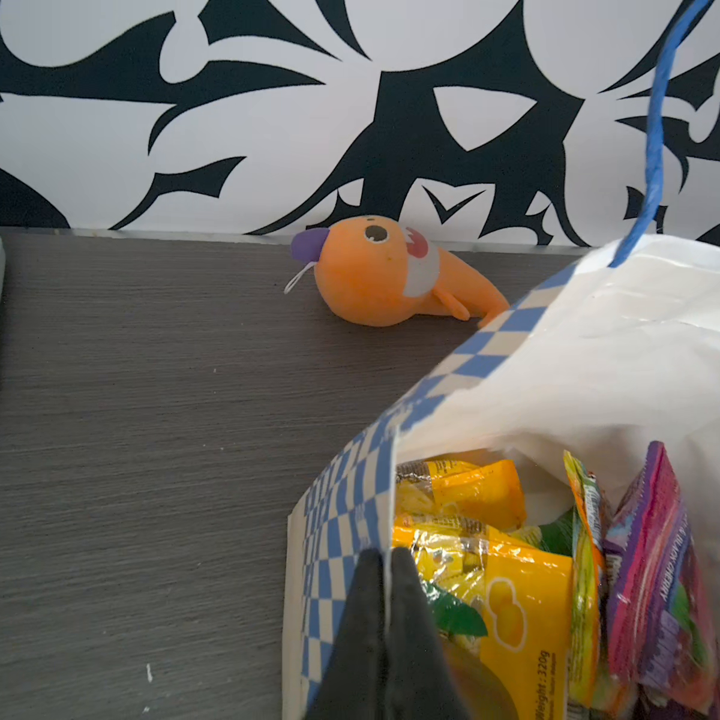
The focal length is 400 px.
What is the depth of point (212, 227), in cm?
48.5
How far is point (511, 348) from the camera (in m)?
0.128
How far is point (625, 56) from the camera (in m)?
0.413
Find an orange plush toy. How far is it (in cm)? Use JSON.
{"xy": [385, 276], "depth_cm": 36.3}
